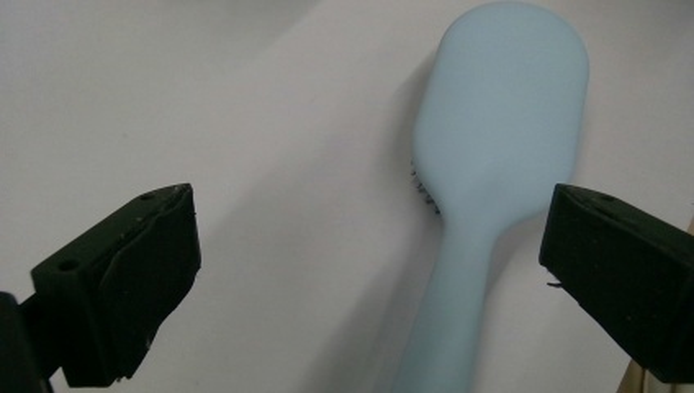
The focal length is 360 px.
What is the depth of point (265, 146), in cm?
20.1
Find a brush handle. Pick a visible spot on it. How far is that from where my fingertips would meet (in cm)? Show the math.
Where the fingertips would meet: pixel (378, 202), depth ≈ 11.2 cm
Brush handle: pixel (437, 365), depth ≈ 13.3 cm
Ahead = object depth - fingertip depth = 13.3 - 11.2 = 2.1 cm
Right of the fingertips ≈ 2.4 cm
Down from the fingertips ≈ 6.2 cm
Straight-line distance = √(ahead² + right² + down²) = √(2.1² + 2.4² + 6.2²) = 7.0 cm
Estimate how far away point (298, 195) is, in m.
0.188
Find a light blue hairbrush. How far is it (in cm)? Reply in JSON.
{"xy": [498, 126], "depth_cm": 15.7}
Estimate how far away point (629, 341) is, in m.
0.069
